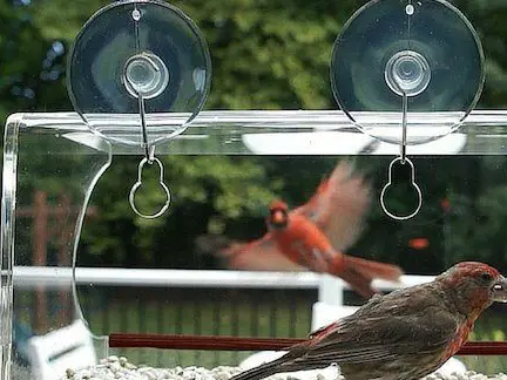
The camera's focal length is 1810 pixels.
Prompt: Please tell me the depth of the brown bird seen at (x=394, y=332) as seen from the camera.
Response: 765 mm

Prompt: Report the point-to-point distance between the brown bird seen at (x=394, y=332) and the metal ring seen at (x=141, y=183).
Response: 133 mm

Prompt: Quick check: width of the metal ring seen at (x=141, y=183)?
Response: 17 mm

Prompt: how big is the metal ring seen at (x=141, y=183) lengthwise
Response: 26 mm

